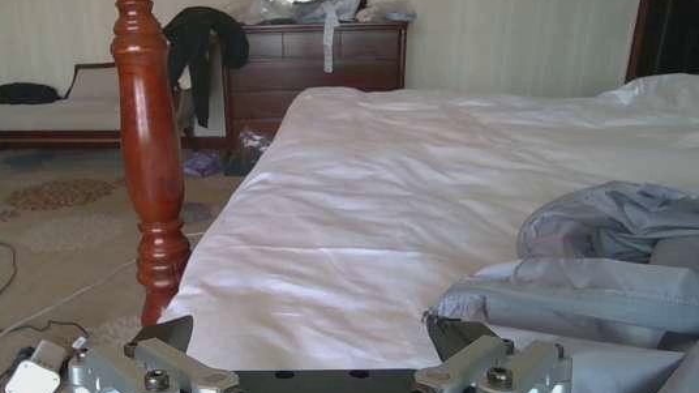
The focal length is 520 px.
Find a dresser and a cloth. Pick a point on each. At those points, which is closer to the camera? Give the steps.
Dresser: at (286, 60), depth ≈ 327.0 cm
Cloth: at (191, 28), depth ≈ 295.5 cm
Comparison: 295.5 < 327.0
Answer: cloth
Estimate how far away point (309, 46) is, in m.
3.23
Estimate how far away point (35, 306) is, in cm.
170.2
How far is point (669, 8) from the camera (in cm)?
327.2
